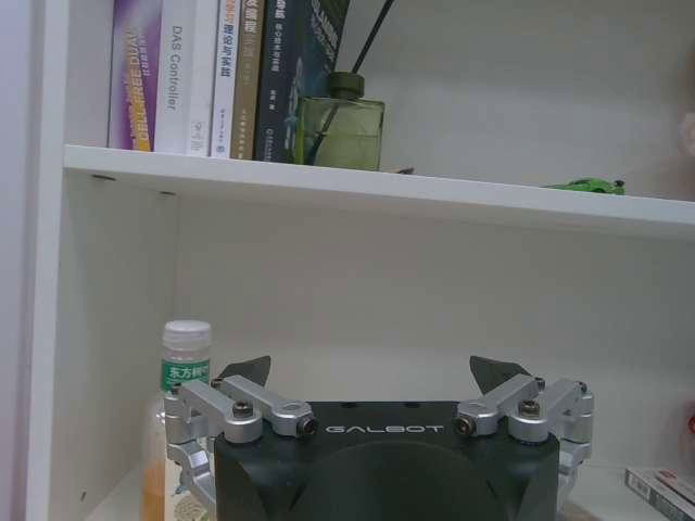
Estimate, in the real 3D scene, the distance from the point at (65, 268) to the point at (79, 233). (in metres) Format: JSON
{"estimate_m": 0.033}
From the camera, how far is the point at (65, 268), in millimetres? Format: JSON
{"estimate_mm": 348}
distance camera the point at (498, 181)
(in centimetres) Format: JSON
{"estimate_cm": 57.6}
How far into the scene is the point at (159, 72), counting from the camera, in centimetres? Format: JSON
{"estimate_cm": 38.7}
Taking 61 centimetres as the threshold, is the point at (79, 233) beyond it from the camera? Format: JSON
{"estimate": false}
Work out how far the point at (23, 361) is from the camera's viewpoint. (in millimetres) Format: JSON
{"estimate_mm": 592}
